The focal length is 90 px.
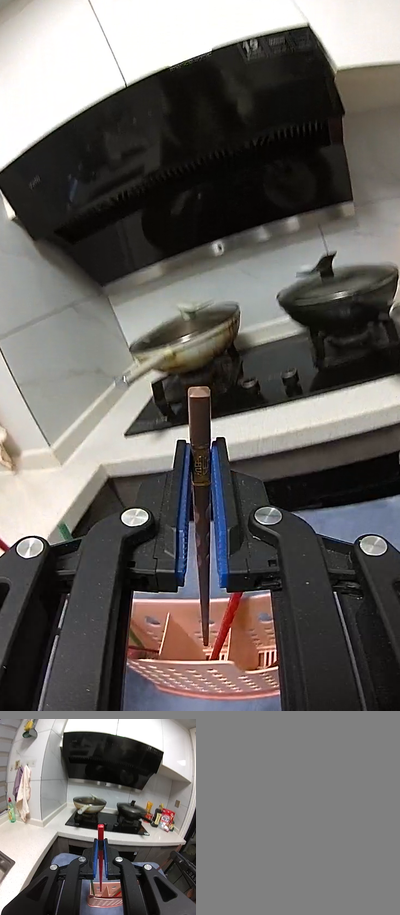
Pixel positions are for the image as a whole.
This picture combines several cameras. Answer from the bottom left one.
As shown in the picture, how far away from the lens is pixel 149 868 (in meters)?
0.06

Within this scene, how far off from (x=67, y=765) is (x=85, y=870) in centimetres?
102.3

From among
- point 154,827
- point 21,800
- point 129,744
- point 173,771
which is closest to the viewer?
point 21,800

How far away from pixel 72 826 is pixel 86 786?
58.0cm

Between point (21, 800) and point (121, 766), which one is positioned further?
point (121, 766)

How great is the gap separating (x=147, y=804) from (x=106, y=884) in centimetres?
117.3

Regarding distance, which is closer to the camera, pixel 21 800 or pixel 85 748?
pixel 21 800

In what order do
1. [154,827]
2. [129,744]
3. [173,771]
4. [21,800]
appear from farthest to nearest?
[154,827], [173,771], [129,744], [21,800]

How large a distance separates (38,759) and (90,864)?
717 millimetres

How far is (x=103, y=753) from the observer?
0.65 meters

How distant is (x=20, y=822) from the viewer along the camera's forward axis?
24.75 inches

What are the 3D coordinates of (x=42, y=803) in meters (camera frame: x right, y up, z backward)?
(-0.414, 0.102, -0.597)

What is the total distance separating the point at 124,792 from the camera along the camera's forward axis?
3.632 feet

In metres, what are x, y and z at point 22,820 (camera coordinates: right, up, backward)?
(-0.662, -0.030, -0.625)

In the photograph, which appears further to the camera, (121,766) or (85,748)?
(121,766)

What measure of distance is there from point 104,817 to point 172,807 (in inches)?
39.05

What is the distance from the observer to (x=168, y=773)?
772mm

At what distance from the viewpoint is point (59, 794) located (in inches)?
35.29

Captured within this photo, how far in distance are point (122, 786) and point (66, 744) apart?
29.71 inches

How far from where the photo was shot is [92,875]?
0.07 metres

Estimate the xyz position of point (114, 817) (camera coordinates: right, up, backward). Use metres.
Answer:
(0.185, -0.003, -1.052)

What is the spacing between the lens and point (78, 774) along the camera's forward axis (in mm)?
938

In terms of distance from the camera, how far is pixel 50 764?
1.909 ft
